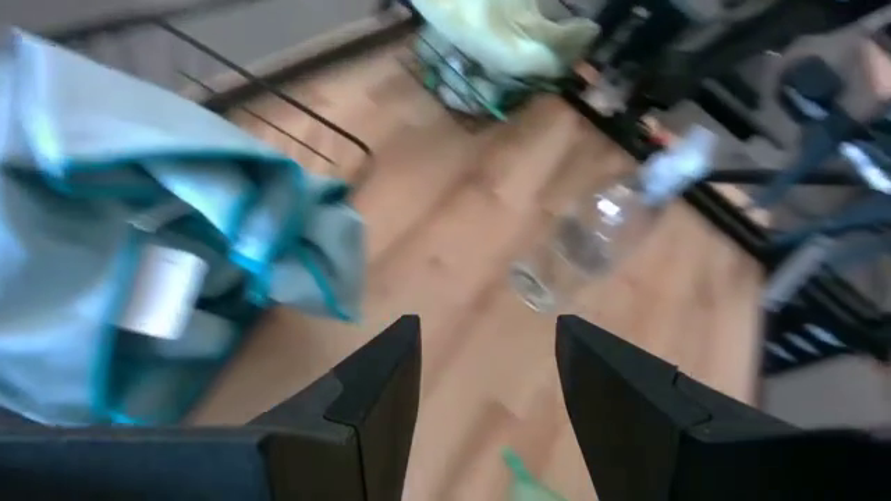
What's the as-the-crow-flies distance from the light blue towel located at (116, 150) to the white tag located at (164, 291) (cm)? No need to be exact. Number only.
8
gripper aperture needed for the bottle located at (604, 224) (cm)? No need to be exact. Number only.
6
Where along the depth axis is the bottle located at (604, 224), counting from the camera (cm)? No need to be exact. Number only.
42
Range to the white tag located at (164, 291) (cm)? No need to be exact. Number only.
26
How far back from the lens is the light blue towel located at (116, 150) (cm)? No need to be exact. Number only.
22
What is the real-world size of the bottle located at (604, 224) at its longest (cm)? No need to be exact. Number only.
25
